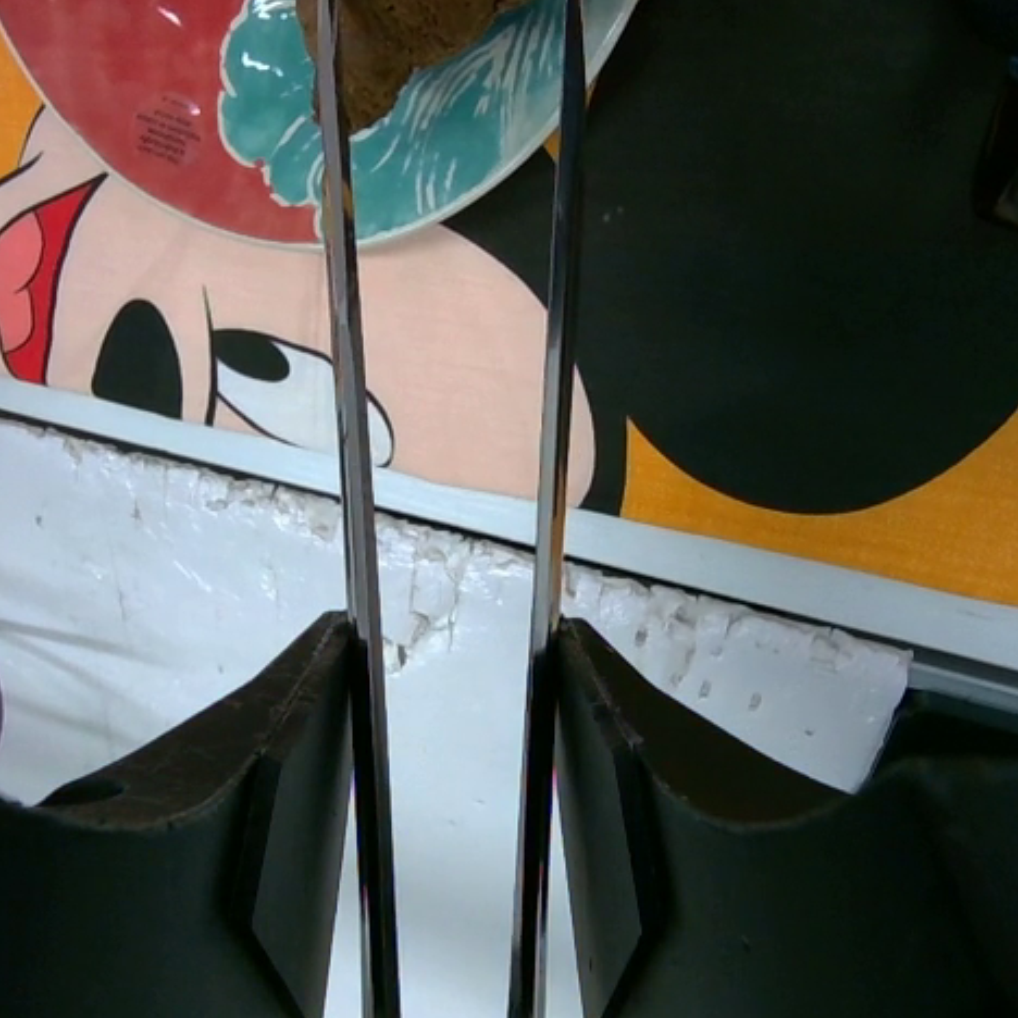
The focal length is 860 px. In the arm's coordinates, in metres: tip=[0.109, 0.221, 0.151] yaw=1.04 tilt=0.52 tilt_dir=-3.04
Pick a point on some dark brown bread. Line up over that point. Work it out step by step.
Dark brown bread: at (396, 38)
Where the gripper would land: (605, 389)
Gap right in the picture: about -0.047 m
Gap up in the picture: about 0.099 m
Picture right, in the arm's axes = (cos(yaw), sin(yaw)) = (cos(1.04), sin(1.04)) = (0.506, 0.862)
Picture up, in the arm's axes = (-sin(yaw), cos(yaw)) = (-0.862, 0.506)
Move = gap right * picture right + gap up * picture up = -0.047 * (0.506, 0.862) + 0.099 * (-0.862, 0.506) = (-0.109, 0.010) m
Goal = tip + move = (0.109, 0.221) + (-0.109, 0.010) = (0.000, 0.231) m
Distance to move = sqrt((-0.109)^2 + 0.010^2) = 0.109 m
Lined up before the move (within 0.02 m)? 0.109 >= 0.02, so no
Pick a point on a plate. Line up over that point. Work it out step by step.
Plate: at (183, 88)
Where the gripper would land: (605, 389)
Gap right in the picture: about -0.135 m
Gap up in the picture: about 0.090 m
Picture right, in the arm's axes = (cos(yaw), sin(yaw)) = (cos(1.04), sin(1.04)) = (0.506, 0.862)
Picture up, in the arm's axes = (-sin(yaw), cos(yaw)) = (-0.862, 0.506)
Move = gap right * picture right + gap up * picture up = -0.135 * (0.506, 0.862) + 0.090 * (-0.862, 0.506) = (-0.146, -0.071) m
Goal = tip + move = (0.109, 0.221) + (-0.146, -0.071) = (-0.037, 0.150) m
Distance to move = sqrt((-0.146)^2 + (-0.071)^2) = 0.162 m
Lined up before the move (within 0.02 m)? 0.162 >= 0.02, so no
